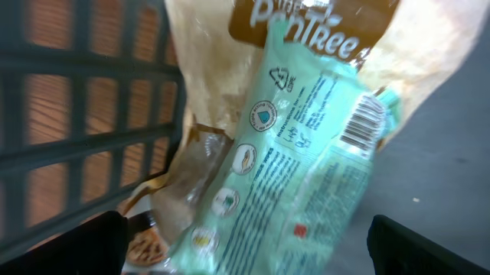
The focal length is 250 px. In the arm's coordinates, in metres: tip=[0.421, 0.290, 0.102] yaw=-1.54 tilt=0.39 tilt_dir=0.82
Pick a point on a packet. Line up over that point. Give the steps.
Packet: pixel (285, 192)
Where the gripper would land: (255, 204)
Error right in the image ≈ 0.012 m
Error up in the image ≈ 0.006 m
Image right, in the arm's axes = (cos(yaw), sin(yaw)) = (cos(-1.54), sin(-1.54)) = (0.031, -1.000)
Image up, in the arm's axes = (-sin(yaw), cos(yaw)) = (1.000, 0.031)
Move = error right × image right + error up × image up = 0.012 × (0.031, -1.000) + 0.006 × (1.000, 0.031) = (0.006, -0.012) m
Goal = tip + move = (0.421, 0.290) + (0.006, -0.012) = (0.427, 0.278) m
Distance to move = √(0.006² + (-0.012)²) = 0.013 m
Already lined up (within 0.02 m)? 0.013 < 0.02, so yes
